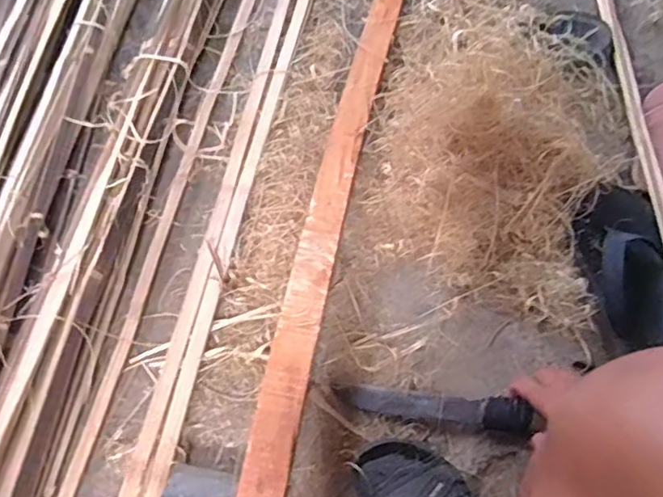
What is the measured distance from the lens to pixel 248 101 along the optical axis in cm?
90.8

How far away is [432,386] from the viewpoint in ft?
2.31

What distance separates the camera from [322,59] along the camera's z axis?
0.94 metres

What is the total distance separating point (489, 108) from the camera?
29.80 inches

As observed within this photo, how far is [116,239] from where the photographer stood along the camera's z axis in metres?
0.76

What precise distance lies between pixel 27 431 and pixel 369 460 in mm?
392

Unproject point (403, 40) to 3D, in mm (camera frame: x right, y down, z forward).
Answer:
(115, -335, 928)

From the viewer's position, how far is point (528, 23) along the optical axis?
892mm

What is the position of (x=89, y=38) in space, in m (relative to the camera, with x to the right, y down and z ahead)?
(-0.389, -0.337, 0.919)

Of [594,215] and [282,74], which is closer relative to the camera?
[594,215]

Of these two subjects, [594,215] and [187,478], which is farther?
[594,215]

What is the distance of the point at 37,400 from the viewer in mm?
665

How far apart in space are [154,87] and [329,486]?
0.62 m

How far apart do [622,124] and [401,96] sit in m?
0.33

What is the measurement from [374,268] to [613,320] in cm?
29.8

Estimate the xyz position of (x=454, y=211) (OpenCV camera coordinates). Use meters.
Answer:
(0.168, -0.051, 0.784)

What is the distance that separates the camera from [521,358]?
726 millimetres

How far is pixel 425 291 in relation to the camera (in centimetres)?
76.7

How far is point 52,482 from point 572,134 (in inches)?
31.13

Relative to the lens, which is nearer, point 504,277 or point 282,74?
point 504,277

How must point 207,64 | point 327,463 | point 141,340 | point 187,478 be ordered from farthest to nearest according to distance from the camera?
point 207,64
point 141,340
point 327,463
point 187,478

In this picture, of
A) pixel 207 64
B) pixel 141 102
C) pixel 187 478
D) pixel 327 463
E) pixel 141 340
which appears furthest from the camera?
pixel 207 64

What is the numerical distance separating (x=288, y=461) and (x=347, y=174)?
382mm
